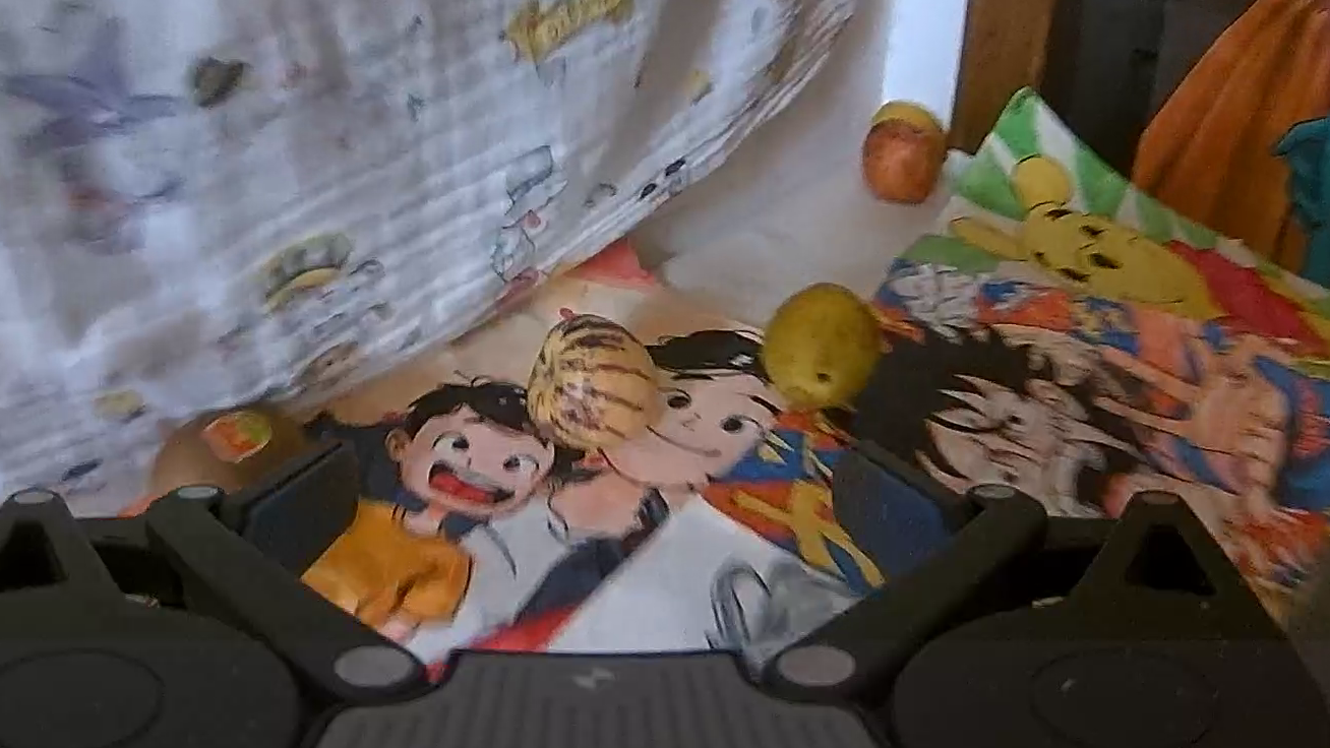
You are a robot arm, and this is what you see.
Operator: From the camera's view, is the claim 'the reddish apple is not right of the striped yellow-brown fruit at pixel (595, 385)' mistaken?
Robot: Yes.
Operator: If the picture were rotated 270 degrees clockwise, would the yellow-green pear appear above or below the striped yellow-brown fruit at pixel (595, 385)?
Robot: Above.
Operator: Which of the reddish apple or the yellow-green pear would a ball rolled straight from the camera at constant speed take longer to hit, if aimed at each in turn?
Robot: The reddish apple.
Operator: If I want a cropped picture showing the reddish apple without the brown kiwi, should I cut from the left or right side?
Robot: Left.
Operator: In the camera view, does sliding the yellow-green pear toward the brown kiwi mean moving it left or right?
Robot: Left.
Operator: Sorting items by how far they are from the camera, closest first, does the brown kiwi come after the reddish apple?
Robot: No.
